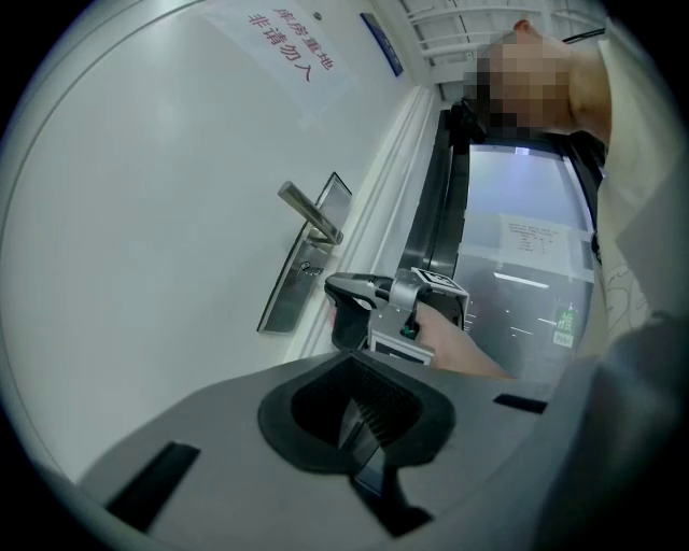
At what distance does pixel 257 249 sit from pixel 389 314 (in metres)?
0.204

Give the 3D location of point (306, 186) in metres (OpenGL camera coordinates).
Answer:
(-0.069, 0.155, -0.261)

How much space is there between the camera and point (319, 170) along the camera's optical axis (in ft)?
0.888

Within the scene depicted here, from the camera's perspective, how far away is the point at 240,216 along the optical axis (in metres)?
0.195

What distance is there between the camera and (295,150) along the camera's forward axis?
22.5cm

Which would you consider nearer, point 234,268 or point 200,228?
point 200,228

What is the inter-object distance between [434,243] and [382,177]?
1.343 feet

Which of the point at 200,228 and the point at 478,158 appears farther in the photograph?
the point at 478,158

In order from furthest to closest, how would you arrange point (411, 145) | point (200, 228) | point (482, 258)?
1. point (482, 258)
2. point (411, 145)
3. point (200, 228)

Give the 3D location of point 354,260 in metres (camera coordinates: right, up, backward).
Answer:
(0.019, 0.030, -0.351)

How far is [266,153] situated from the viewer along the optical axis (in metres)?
0.194

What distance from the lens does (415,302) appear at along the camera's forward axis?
16.1 centimetres

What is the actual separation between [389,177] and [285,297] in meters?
0.391

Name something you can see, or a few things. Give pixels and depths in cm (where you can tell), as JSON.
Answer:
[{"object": "lever handle", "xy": [309, 213], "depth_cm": 21.1}, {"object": "lock plate", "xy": [294, 282], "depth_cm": 27.9}, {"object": "door", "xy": [163, 215]}]

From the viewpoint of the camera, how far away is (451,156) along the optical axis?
745 mm

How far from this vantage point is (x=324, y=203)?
0.963 ft

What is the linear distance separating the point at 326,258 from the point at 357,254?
0.074m

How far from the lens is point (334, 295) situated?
0.254 meters
